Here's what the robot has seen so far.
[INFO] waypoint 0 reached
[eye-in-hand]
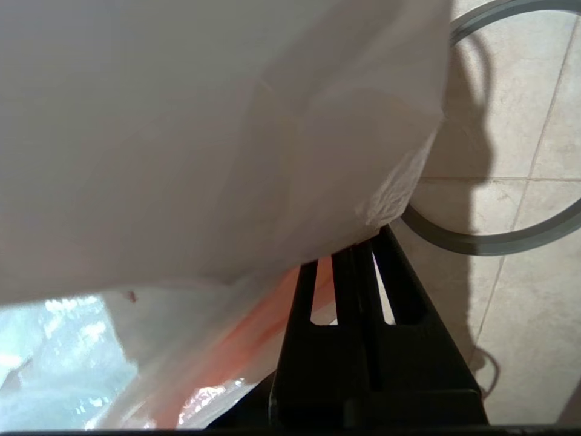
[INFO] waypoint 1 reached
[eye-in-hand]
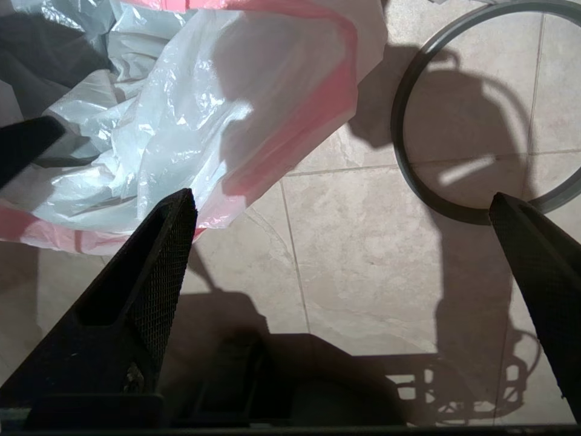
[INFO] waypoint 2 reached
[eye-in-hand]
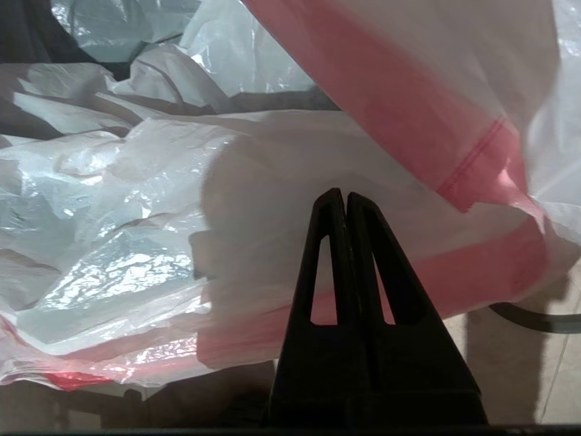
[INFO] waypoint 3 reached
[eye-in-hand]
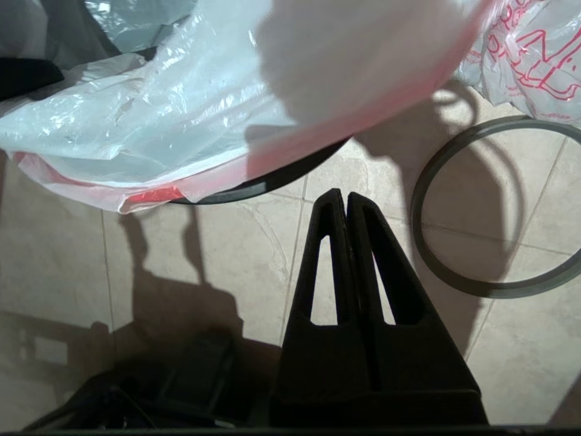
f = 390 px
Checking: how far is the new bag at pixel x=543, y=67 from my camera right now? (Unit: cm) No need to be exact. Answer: 34 cm
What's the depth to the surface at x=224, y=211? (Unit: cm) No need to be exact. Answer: 56 cm
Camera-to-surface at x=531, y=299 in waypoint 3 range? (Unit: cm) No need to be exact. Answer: 53 cm
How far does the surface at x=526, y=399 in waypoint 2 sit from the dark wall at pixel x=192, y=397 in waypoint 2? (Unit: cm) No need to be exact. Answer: 50 cm
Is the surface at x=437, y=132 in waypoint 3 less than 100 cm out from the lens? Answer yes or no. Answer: Yes
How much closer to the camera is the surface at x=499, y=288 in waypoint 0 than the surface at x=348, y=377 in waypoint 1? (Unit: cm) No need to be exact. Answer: 20 cm
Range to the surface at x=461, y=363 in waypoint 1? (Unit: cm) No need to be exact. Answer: 60 cm
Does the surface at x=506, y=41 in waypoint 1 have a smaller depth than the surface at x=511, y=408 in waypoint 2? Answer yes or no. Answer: Yes
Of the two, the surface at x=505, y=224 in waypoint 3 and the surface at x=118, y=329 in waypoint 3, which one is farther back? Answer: The surface at x=118, y=329 in waypoint 3
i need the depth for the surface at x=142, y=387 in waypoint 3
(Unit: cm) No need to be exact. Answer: 61 cm
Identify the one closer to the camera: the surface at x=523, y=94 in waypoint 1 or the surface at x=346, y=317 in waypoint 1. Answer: The surface at x=523, y=94 in waypoint 1
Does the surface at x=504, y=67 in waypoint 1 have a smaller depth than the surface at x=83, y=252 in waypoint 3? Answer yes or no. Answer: Yes
